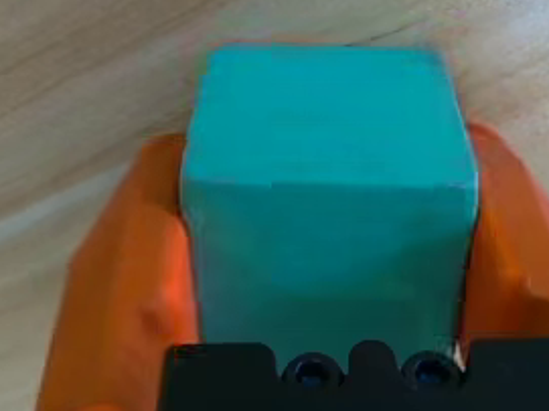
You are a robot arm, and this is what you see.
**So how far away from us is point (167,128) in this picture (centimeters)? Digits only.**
15.2

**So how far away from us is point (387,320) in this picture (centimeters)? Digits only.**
12.3

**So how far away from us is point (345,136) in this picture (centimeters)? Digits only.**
11.5

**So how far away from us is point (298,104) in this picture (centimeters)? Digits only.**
12.0

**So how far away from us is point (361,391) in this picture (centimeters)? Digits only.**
7.8

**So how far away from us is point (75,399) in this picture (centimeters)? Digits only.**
9.0

